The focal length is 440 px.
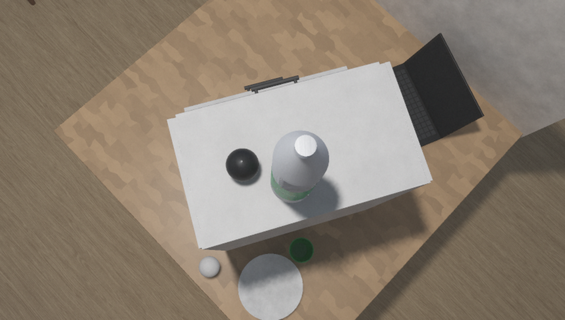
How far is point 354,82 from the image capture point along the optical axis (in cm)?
95.5

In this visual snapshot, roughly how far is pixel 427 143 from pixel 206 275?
2.870ft

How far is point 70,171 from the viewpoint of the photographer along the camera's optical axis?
2272 millimetres

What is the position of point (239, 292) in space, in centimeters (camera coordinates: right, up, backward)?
(-13.8, -42.4, -140.2)

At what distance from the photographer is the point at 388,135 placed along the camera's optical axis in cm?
93.3

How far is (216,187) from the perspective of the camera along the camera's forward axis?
35.20 inches

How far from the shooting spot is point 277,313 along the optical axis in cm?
139.8

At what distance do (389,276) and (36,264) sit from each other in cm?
173.5

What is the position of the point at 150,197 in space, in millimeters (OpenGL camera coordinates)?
(-443, -127, -1471)

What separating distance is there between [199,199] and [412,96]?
0.99m

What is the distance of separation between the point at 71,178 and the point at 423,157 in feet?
6.34

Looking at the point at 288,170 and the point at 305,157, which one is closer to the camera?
the point at 305,157

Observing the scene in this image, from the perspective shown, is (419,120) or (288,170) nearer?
(288,170)

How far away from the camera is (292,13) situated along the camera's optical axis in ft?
5.37

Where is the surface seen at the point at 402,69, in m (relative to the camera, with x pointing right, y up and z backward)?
(0.439, 0.332, -1.594)

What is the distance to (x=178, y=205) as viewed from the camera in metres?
1.47

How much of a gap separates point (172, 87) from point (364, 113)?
2.800 feet

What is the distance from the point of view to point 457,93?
1441 mm

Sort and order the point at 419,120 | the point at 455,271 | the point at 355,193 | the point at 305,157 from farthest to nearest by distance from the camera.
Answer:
the point at 455,271 → the point at 419,120 → the point at 355,193 → the point at 305,157

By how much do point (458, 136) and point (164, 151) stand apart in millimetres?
1036

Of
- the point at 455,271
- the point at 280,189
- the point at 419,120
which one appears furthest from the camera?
the point at 455,271

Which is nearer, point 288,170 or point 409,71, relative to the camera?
point 288,170

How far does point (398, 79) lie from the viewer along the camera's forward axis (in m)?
1.58
